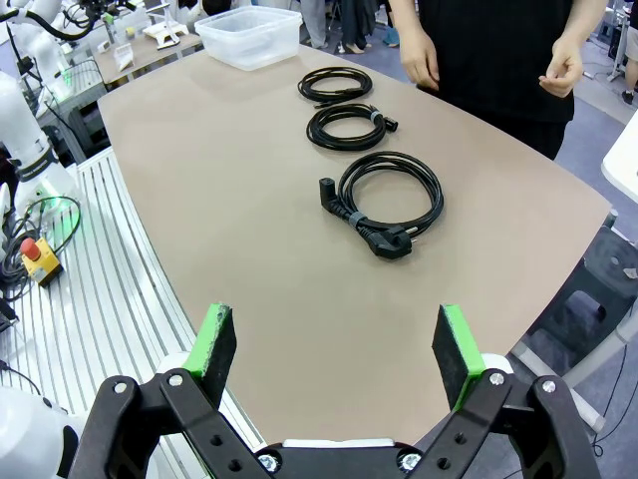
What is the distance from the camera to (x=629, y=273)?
84.9 centimetres

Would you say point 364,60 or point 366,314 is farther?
point 364,60

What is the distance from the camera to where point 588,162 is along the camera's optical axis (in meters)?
1.857

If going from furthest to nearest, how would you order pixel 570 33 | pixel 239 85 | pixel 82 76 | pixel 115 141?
pixel 82 76 → pixel 239 85 → pixel 115 141 → pixel 570 33

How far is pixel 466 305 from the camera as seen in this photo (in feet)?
1.214

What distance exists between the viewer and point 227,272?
0.432 meters

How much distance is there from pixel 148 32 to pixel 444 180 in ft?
7.677

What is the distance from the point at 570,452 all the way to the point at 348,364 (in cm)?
29.2

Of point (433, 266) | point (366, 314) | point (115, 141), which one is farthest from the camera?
point (115, 141)

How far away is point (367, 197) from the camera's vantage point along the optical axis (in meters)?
0.493

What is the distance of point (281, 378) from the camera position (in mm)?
340

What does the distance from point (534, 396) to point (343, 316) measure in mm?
300

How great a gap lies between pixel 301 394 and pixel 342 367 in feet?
0.158

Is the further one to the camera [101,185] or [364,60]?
[364,60]

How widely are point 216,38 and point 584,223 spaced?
920 millimetres

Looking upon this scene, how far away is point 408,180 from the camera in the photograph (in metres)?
0.508

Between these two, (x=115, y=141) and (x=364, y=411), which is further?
(x=115, y=141)

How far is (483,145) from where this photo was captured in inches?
21.66

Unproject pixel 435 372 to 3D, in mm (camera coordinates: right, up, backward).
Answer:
(113, -121, -328)

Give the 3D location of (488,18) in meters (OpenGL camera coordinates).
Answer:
(0.319, 0.436, -0.530)

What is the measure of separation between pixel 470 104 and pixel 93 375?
2.965ft

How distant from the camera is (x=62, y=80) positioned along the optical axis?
143.9 centimetres

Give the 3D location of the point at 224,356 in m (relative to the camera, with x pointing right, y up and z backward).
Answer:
(-0.034, -0.038, -0.120)
